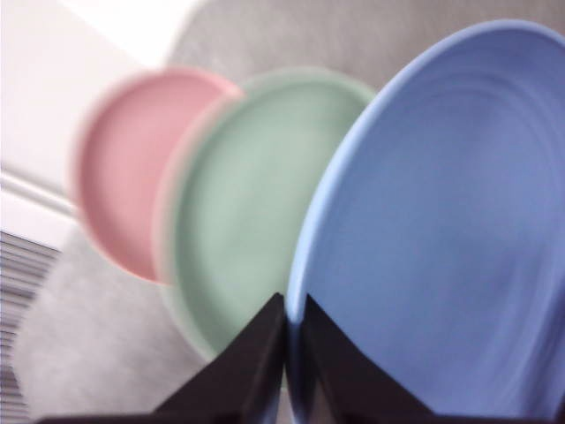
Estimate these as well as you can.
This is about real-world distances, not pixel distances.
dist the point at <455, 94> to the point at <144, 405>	48 cm
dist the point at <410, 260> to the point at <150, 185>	29 cm
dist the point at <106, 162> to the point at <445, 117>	29 cm
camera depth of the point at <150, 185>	38 cm
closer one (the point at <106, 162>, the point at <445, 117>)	the point at <445, 117>
